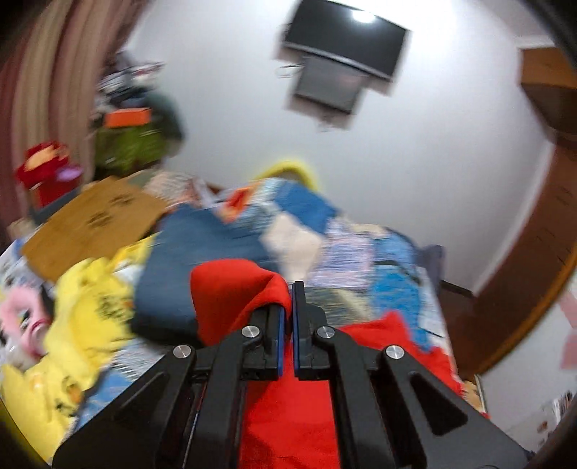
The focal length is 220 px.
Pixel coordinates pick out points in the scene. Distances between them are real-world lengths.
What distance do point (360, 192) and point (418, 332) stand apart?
1053 mm

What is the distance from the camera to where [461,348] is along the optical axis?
1060 millimetres

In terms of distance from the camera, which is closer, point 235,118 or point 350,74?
point 350,74

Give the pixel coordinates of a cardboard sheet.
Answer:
(94, 224)

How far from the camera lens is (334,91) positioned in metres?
1.041

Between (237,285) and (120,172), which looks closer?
(237,285)

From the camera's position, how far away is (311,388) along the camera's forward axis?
249mm

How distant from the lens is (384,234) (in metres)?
0.714

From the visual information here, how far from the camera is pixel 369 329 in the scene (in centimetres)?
34.5

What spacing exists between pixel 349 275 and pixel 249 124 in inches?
45.05

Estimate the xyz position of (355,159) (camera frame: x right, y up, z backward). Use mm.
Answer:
(413, 453, -1285)

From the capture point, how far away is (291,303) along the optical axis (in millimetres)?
101

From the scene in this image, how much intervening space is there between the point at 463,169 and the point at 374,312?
1.411 m

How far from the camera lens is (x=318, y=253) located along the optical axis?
60.1 cm

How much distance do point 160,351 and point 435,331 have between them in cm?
69.6

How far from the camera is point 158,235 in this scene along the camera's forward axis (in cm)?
30.3

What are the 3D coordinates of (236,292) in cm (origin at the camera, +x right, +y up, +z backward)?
(-2.9, -3.3, -11.7)

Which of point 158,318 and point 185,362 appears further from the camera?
point 158,318
